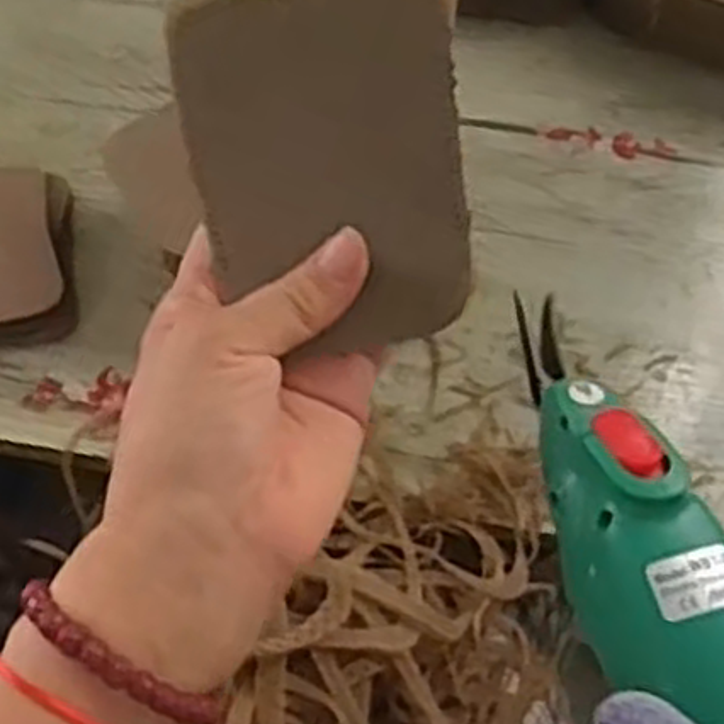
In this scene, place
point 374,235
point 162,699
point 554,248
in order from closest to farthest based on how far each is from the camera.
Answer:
point 162,699 → point 374,235 → point 554,248

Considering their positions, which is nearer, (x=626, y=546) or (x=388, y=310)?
(x=626, y=546)

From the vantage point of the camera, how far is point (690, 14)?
0.61 m

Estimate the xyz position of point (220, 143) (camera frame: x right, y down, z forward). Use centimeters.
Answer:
(-4.4, -6.8, 36.3)

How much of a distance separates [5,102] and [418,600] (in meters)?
0.33

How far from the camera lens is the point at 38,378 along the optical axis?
1.688 ft

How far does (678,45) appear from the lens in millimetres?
622

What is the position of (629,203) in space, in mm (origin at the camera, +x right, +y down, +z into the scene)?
(132, -79, 589)

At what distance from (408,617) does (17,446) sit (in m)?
0.18

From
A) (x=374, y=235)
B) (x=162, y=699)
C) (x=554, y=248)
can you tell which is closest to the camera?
(x=162, y=699)

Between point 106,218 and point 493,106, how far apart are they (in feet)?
0.69

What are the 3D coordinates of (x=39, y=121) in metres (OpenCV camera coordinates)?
(-0.164, -0.123, 0.584)

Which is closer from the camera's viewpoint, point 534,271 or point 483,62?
point 534,271

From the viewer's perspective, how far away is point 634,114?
622 millimetres

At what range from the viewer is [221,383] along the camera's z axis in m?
0.33

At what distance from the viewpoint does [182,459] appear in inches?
12.61

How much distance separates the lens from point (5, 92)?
59.4 cm

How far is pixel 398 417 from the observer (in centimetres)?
51.9

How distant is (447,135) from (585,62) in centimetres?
32.1

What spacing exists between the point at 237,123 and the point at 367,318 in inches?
2.87

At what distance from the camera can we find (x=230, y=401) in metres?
0.33

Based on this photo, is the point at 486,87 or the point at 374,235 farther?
the point at 486,87

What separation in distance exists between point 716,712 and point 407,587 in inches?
6.76
